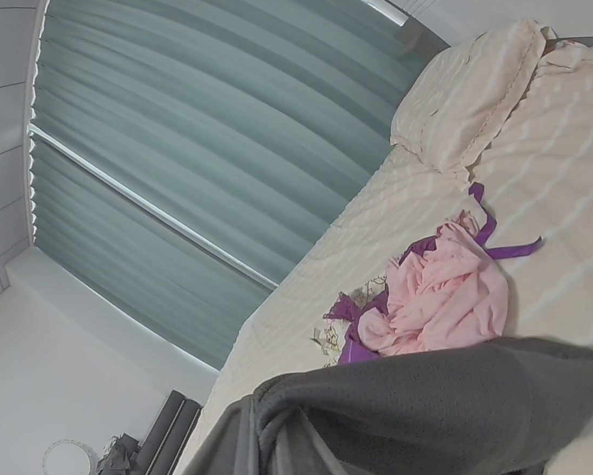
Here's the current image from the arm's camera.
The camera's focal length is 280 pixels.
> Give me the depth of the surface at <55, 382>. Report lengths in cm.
197 cm or so.
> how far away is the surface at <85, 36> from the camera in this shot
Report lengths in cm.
The depth is 132 cm.
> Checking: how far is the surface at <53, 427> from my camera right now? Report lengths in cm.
Maybe 168 cm.
